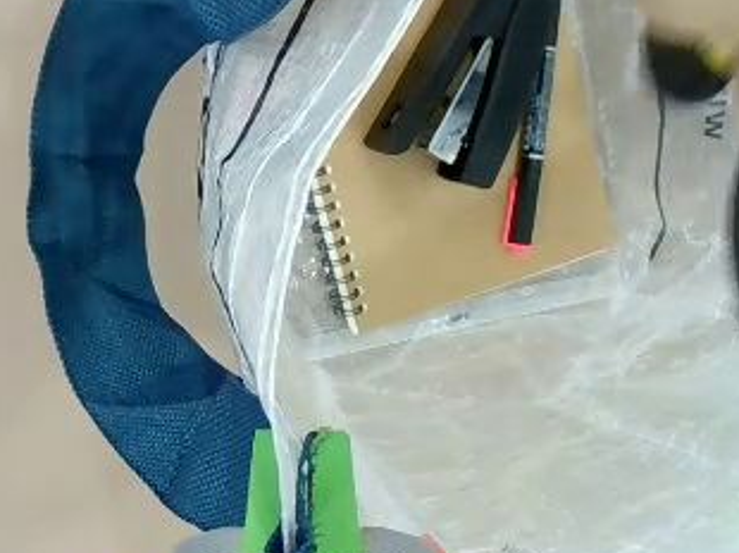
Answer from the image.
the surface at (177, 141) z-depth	37.7 cm.
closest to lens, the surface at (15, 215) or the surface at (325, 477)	The surface at (325, 477).
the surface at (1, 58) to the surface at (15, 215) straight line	7.1 cm.
